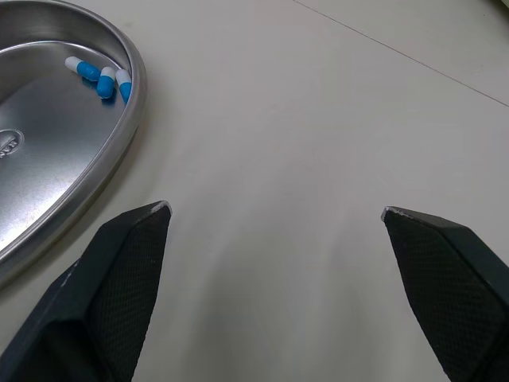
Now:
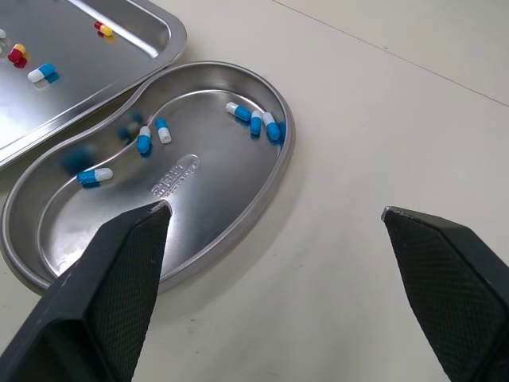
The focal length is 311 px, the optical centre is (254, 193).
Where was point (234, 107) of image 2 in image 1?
[75, 64]
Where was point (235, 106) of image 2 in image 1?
[77, 61]
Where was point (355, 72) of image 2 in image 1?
[242, 18]
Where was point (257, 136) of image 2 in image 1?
[109, 101]
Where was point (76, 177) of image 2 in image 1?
out of view
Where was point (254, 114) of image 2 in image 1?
[103, 73]
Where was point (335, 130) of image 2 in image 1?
[212, 88]
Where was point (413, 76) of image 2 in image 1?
[311, 24]
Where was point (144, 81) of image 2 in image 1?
out of view
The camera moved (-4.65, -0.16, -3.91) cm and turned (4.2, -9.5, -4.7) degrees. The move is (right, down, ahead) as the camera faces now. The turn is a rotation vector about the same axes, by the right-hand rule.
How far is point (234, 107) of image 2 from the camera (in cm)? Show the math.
Same point in image 1: (75, 64)
Lens distortion: small
Corrected for the turn = (75, 64) rotated by (-4.2, 9.5, 4.7) degrees = (151, 87)
Shift in x = 151 - 234 = -83 px
Pixels from centre = 151 - 254 = -103 px
Depth = (focal length × move right - pixels from centre × move ahead) / shift = (311 × (-4.65) - (-103) × (-3.91)) / (-83) = (-1446.15 - 402.73) / (-83) = -1848.88 / (-83) = 22.3 cm
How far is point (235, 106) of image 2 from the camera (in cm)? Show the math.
Same point in image 1: (77, 61)
Lens distortion: small
Corrected for the turn = (77, 61) rotated by (-4.2, 9.5, 4.7) degrees = (153, 85)
Shift in x = 153 - 235 = -82 px
Pixels from centre = 153 - 254 = -101 px
Depth = (focal length × move right - pixels from centre × move ahead) / shift = (311 × (-4.65) - (-101) × (-3.91)) / (-82) = (-1446.15 - 394.91) / (-82) = -1841.06 / (-82) = 22.5 cm
